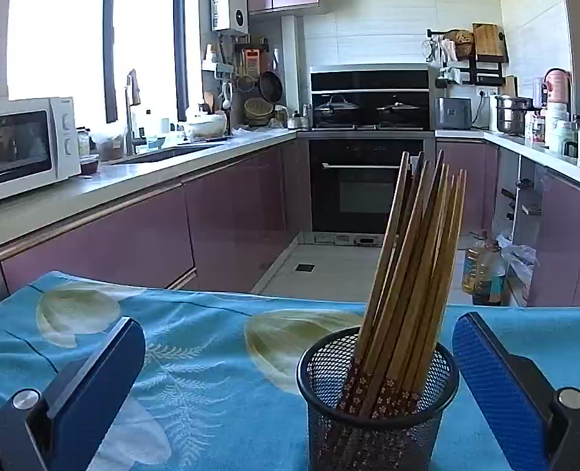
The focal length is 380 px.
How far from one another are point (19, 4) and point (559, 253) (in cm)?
223.8

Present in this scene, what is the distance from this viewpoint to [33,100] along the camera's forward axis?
0.792 m

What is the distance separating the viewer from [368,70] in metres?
2.579

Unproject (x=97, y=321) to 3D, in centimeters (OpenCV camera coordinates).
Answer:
(-23.7, 10.9, 41.9)

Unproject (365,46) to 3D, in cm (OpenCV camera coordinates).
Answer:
(58.3, -145.3, 264.0)

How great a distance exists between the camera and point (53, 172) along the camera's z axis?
897mm

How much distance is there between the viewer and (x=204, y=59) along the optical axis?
7.486 feet

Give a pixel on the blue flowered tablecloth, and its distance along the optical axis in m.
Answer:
(201,468), 0.233 m

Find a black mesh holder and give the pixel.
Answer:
[378, 444]

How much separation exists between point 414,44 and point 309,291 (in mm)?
1997

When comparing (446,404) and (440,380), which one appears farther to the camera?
(440,380)

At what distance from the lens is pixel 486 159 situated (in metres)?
2.150

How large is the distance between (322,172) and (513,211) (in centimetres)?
127.4

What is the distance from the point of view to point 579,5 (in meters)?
1.155

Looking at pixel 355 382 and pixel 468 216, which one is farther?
pixel 468 216

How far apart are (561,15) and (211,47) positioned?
211.2 centimetres

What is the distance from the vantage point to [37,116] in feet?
2.681

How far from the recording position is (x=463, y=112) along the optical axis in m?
2.219

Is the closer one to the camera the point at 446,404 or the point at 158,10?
the point at 446,404
